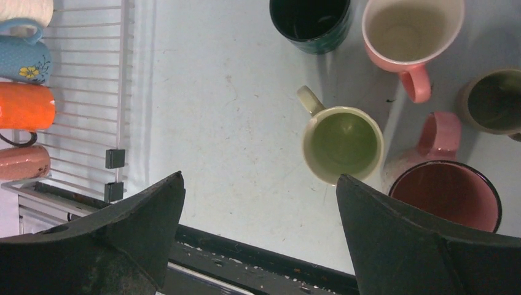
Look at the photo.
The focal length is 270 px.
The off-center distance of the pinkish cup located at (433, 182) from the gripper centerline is 0.217 m right.
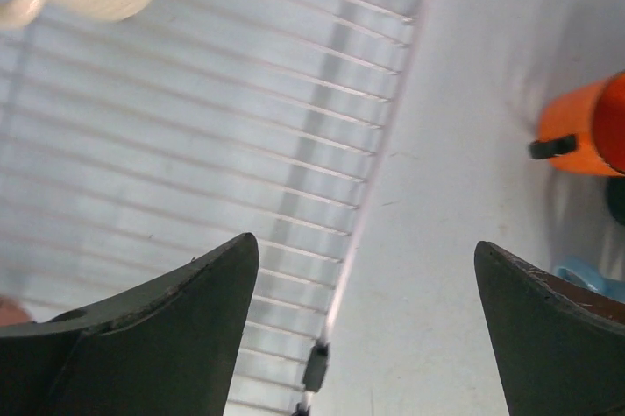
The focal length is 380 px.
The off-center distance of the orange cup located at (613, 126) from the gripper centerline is 0.243 m right.
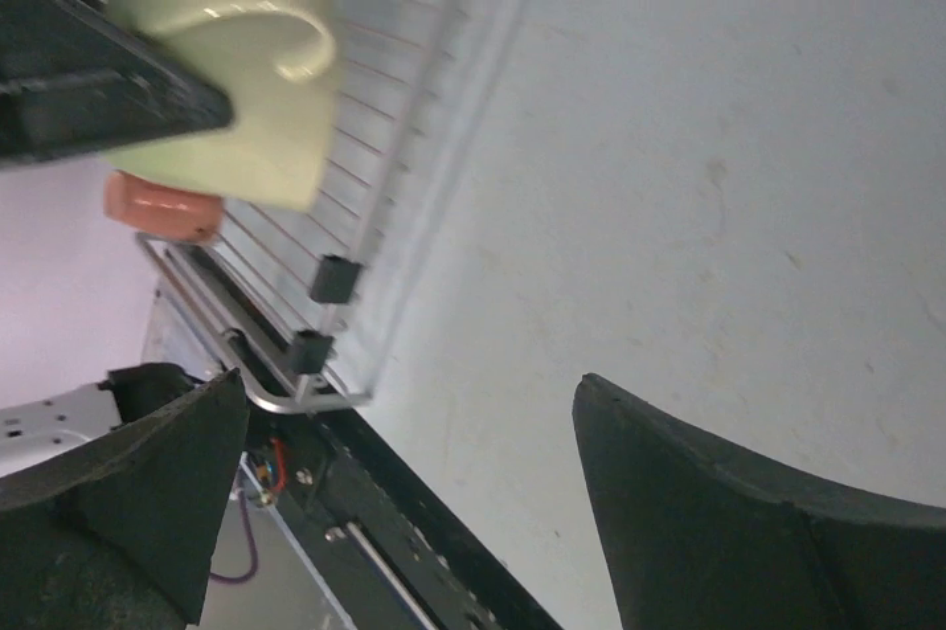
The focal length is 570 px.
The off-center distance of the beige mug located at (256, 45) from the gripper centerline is 0.055 m left.
